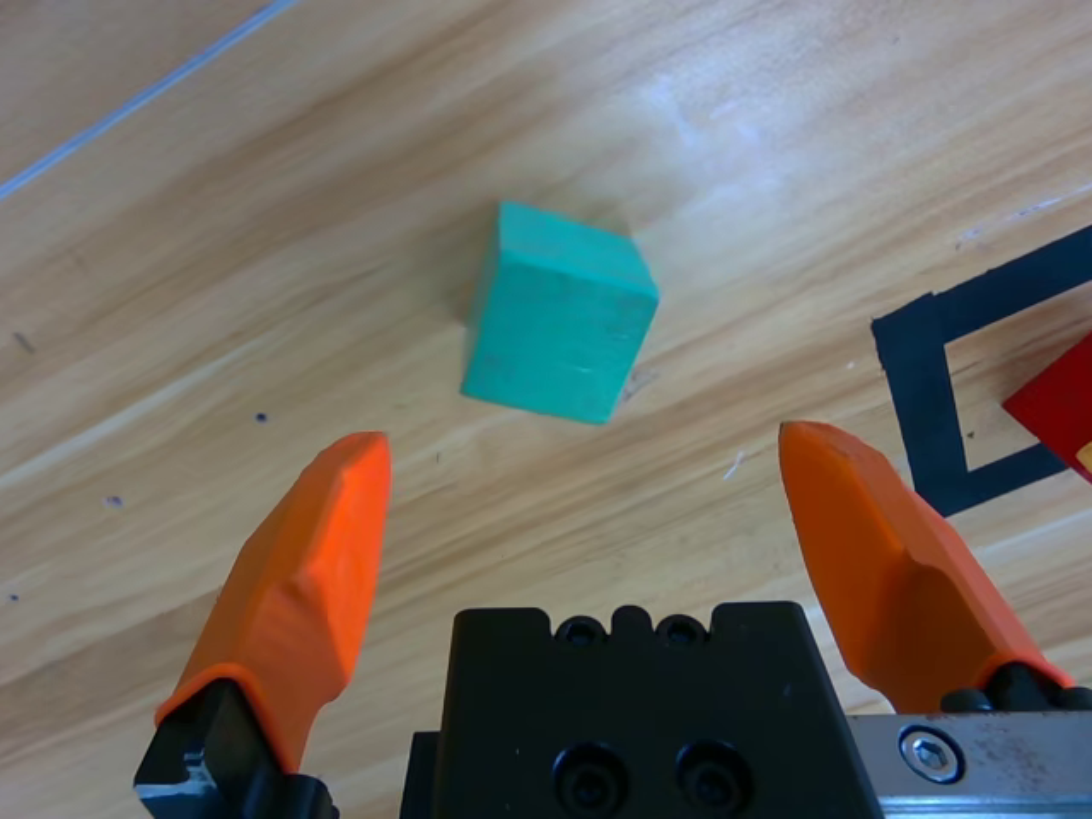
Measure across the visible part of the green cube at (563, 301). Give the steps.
Physical size ~ 5.4 cm
Edge pixels: (530, 412), (587, 226)
Size in pixels = sqrt((587 - 530)**2 + (412 - 226)**2) = 195 px
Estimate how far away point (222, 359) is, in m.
0.207
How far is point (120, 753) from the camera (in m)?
0.319
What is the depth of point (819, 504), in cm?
12.0
